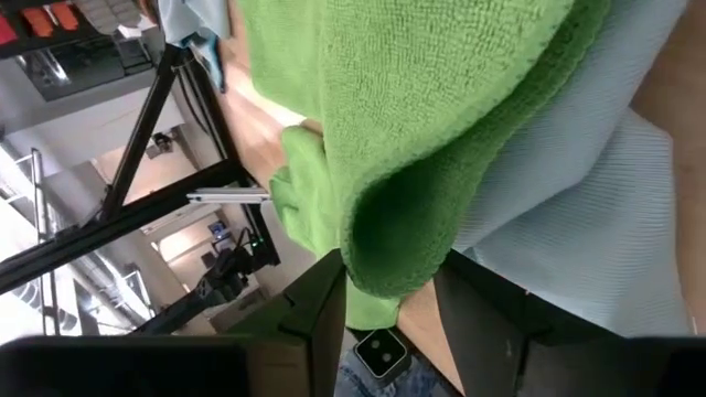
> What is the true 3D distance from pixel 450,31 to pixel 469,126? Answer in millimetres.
22 mm
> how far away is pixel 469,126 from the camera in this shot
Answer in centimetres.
7.7 cm
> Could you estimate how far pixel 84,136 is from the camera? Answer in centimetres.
434.5 cm
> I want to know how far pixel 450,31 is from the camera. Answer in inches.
3.1 in
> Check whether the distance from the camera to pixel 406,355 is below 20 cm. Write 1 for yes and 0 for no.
0
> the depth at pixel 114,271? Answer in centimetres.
462.8 cm
